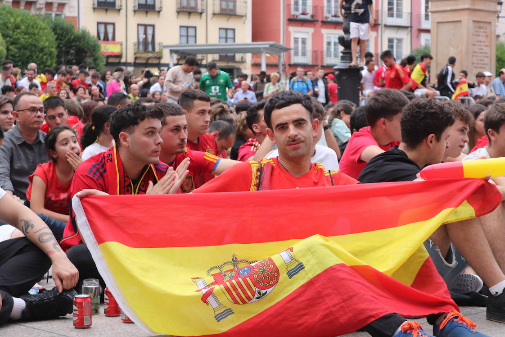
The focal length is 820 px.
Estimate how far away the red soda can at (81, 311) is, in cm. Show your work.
Endpoints: (82, 294), (82, 328)
True span ≈ 20.7 cm
Apparent span = 328 - 294 = 34 px
Depth = focal length × true span / apparent span = 820 × 20.7 / 34 = 499.2 cm
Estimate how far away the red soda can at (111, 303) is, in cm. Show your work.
Endpoints: (107, 287), (107, 316)
True span ≈ 19.2 cm
Apparent span = 316 - 287 = 29 px
Depth = focal length × true span / apparent span = 820 × 19.2 / 29 = 542.9 cm
